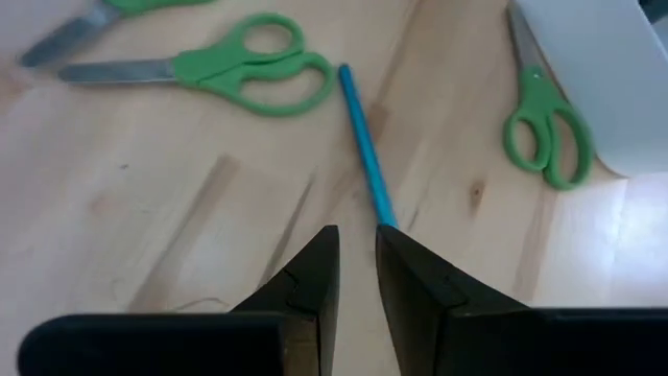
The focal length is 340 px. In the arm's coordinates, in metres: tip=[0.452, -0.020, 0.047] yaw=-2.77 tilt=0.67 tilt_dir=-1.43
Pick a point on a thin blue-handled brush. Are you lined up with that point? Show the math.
Thin blue-handled brush: at (362, 147)
Going straight down, the gripper lands at: (332, 261)
Error right in the picture ≈ 0.015 m
Error up in the picture ≈ 0.057 m
Picture right, in the arm's axes = (cos(yaw), sin(yaw)) = (cos(-2.77), sin(-2.77)) = (-0.932, -0.363)
Picture up, in the arm's axes = (-sin(yaw), cos(yaw)) = (0.363, -0.932)
Move = error right × picture right + error up × picture up = 0.015 × (-0.932, -0.363) + 0.057 × (0.363, -0.932) = (0.007, -0.059) m
New position = tip + move = (0.452, -0.020) + (0.007, -0.059) = (0.459, -0.079) m
Length of the move = √(0.007² + (-0.059)²) = 0.059 m
Lined up (within 0.02 m)? 0.059 ≥ 0.02, so no
